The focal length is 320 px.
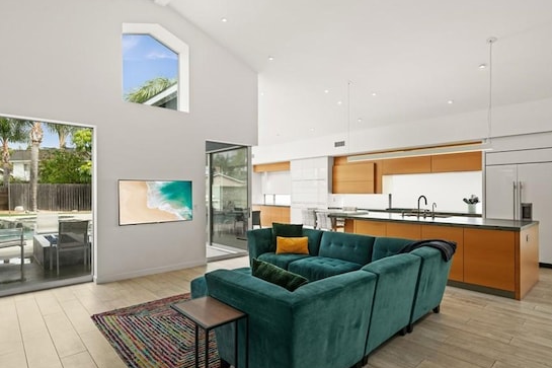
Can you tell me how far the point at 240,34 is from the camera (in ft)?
18.5

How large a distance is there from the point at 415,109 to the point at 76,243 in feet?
22.1

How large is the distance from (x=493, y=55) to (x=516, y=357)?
13.5ft

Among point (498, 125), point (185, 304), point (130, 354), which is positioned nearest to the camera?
point (185, 304)

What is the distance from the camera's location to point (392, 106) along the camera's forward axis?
6944 millimetres

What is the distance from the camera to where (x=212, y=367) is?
99.0 inches

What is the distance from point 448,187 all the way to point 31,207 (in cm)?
808

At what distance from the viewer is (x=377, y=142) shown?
8133mm

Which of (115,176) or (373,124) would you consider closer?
(115,176)

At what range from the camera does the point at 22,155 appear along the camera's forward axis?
4.36m

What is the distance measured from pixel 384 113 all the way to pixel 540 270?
4123 mm

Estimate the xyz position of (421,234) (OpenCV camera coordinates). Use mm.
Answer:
(2197, 765, 4886)

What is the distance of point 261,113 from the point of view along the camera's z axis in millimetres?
8447

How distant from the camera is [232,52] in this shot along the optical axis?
20.5ft

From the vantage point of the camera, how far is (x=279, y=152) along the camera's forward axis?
10.9 meters

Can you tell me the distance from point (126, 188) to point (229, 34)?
315 cm

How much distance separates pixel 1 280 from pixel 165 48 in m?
4.38

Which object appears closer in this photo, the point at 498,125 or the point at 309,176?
the point at 498,125

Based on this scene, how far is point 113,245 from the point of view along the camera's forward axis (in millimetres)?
4894

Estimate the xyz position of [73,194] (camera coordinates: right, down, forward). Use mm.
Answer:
(-2949, 149, 4719)

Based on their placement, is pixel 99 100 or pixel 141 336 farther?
pixel 99 100

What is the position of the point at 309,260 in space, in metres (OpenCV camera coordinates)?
(0.44, 1.01, 4.30)

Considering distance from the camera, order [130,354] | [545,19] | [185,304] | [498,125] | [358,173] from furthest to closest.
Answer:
[358,173] > [498,125] > [545,19] > [130,354] > [185,304]
